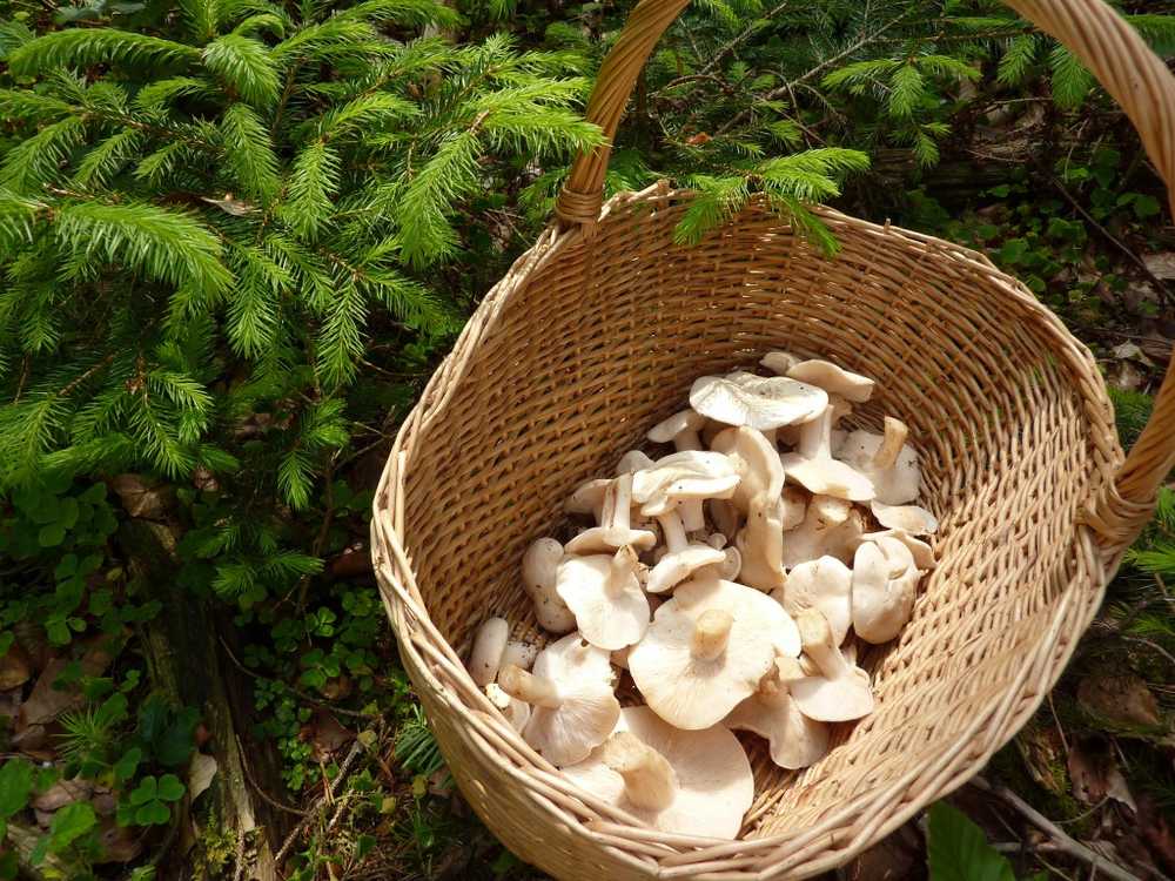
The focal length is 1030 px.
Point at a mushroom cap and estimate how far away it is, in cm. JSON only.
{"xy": [695, 775], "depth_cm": 44.5}
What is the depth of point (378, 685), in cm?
54.1
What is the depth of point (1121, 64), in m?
0.345
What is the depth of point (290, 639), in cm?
53.3
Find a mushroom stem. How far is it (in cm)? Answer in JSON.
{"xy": [640, 771], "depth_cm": 40.2}
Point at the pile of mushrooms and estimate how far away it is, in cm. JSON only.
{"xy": [716, 596], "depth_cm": 47.9}
